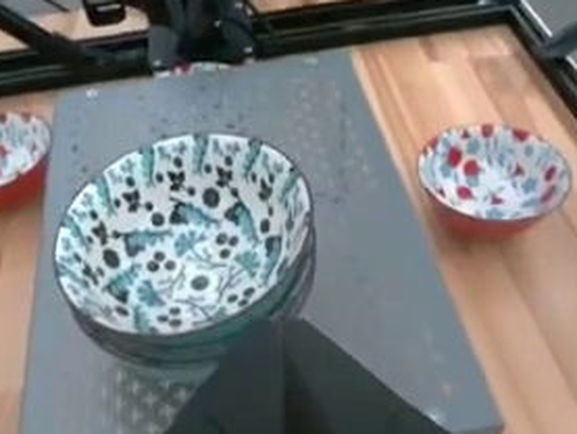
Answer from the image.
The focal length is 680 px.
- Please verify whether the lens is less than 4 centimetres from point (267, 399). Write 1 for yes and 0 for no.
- 0
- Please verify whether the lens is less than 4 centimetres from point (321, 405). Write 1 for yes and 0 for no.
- 0
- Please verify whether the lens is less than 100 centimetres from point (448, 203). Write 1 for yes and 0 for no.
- 1
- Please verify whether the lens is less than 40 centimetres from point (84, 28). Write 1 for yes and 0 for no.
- 0
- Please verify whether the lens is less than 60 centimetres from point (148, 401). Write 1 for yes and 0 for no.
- 1
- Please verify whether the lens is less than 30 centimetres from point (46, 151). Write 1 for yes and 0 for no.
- 0
